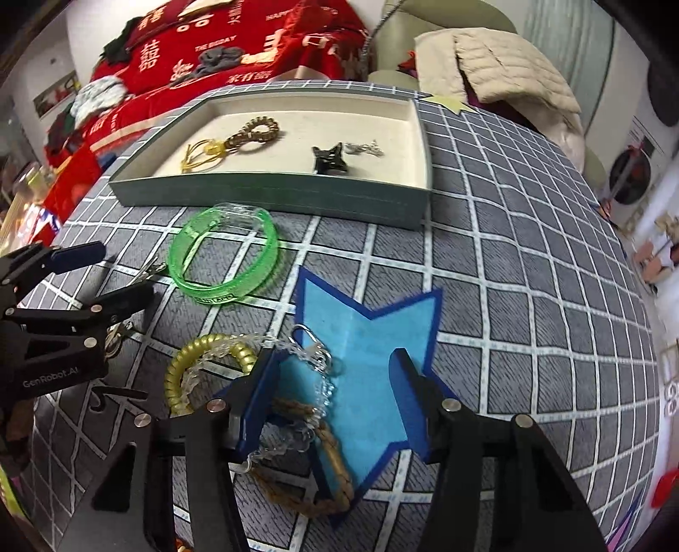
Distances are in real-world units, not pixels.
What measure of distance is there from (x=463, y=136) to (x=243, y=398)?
1.174 feet

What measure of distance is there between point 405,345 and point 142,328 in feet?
0.521

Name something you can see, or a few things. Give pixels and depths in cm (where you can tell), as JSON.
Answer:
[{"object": "yellow coil tie", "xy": [203, 364]}, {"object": "brown braided bracelet", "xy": [322, 458]}, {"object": "clear bead chain", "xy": [314, 361]}, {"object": "black star clip", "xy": [331, 159], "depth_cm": 18.7}, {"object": "green bangle", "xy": [224, 261]}, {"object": "grey-green tray", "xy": [271, 195], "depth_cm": 16.7}]

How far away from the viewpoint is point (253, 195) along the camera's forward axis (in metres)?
0.169

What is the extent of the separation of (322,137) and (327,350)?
0.706 feet

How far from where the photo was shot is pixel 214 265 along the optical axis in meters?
0.156

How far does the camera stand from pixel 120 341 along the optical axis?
0.127 meters

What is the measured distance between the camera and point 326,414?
4.43 inches

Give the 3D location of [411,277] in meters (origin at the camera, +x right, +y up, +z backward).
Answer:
(0.048, 0.008, -0.152)

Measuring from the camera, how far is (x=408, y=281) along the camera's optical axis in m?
0.151

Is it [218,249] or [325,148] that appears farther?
[325,148]

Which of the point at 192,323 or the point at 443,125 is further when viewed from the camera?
the point at 443,125

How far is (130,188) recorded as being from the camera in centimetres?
17.4

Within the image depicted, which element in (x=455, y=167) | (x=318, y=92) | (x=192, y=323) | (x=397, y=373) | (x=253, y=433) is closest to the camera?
(x=253, y=433)

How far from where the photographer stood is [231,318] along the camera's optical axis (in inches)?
5.44

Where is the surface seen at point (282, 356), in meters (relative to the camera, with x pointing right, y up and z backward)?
(-0.025, -0.033, -0.127)

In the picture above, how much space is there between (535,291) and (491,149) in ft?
0.715

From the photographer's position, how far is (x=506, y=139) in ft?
0.915
